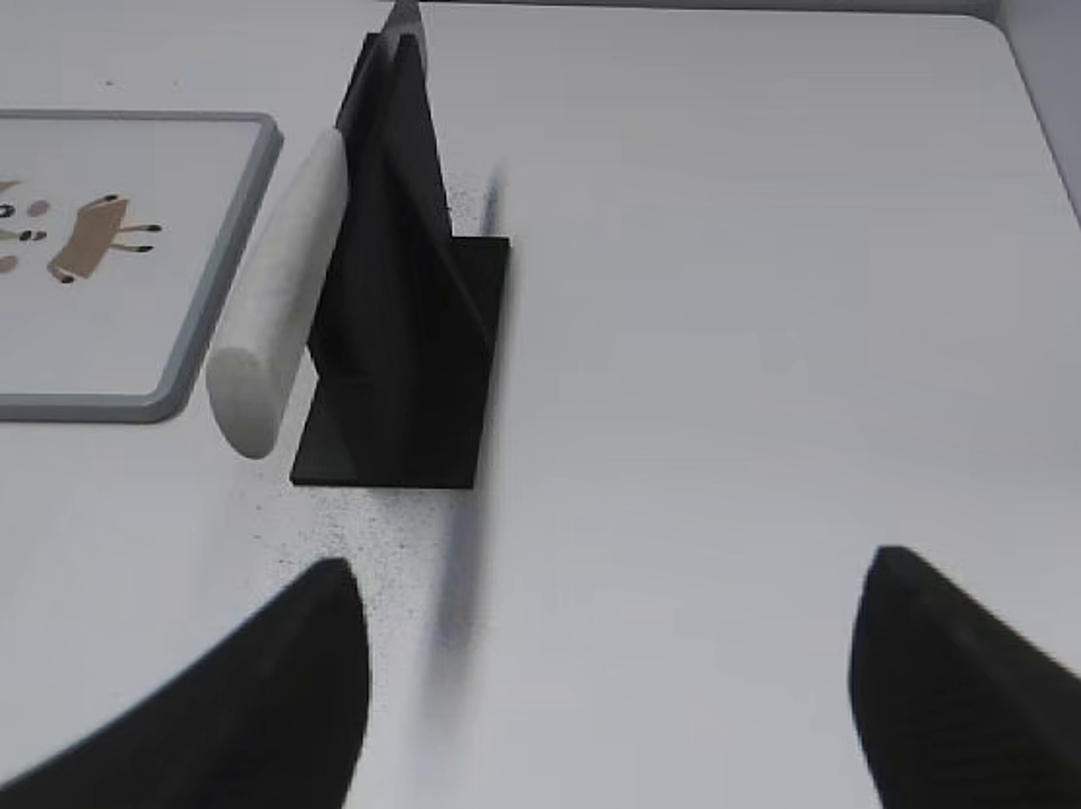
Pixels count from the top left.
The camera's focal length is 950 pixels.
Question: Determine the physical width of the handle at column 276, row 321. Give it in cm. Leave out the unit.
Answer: 2.4

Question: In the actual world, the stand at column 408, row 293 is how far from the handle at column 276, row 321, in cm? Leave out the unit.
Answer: 13.9

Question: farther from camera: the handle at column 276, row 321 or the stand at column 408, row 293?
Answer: stand

